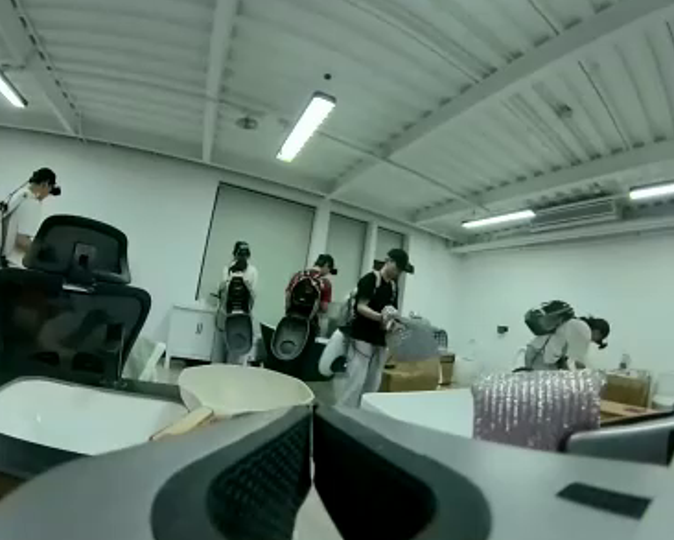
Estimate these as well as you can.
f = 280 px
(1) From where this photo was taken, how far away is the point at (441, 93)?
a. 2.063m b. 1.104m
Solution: a
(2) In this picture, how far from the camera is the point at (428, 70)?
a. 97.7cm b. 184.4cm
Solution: b
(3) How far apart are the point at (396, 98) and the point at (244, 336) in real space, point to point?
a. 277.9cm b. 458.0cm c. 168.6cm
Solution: a
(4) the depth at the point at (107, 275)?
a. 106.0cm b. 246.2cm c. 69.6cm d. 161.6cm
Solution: c
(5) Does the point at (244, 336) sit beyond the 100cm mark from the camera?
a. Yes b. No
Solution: a
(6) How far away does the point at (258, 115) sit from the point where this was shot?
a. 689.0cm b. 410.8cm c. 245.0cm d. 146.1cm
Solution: c
